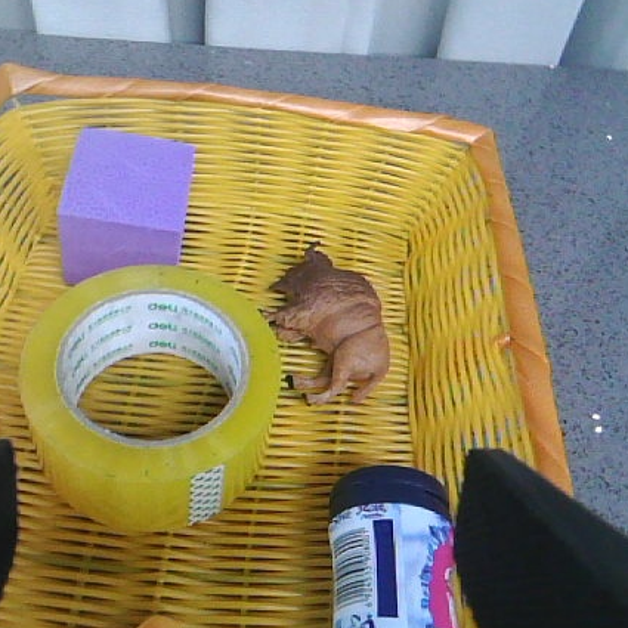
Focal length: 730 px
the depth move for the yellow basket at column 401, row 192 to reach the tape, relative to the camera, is closer
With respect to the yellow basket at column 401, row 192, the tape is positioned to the left in the frame.
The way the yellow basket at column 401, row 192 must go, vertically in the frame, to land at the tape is down.
